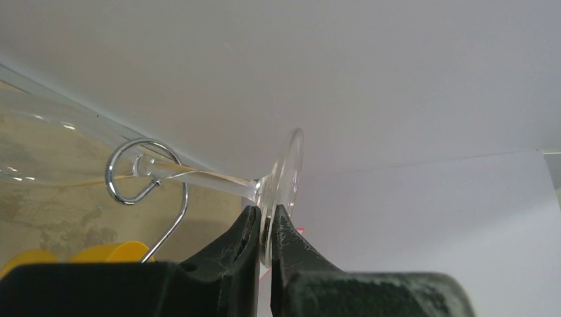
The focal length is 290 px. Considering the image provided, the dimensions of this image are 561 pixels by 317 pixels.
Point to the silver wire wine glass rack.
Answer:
[130,173]

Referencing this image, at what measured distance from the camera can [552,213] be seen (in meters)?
0.76

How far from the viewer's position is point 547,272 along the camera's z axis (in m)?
0.73

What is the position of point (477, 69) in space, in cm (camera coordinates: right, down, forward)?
(29.0, -13.1, 42.4)

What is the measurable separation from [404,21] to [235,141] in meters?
0.43

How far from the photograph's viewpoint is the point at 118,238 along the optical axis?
522 millimetres

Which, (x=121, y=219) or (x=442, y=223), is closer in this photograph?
(x=121, y=219)

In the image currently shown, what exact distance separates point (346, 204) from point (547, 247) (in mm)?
527

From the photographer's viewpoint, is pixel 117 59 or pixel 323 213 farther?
pixel 323 213

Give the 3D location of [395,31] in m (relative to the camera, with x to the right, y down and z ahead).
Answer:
(0.137, -0.152, 0.345)

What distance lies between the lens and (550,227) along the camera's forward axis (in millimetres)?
753

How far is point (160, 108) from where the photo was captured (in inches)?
20.37

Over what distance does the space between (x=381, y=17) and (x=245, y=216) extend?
302mm

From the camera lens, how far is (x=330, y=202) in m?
0.96

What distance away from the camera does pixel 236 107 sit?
51.4cm

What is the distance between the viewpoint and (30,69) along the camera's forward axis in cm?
41.1

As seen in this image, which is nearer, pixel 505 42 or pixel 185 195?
pixel 505 42

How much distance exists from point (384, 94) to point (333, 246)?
1.908 ft
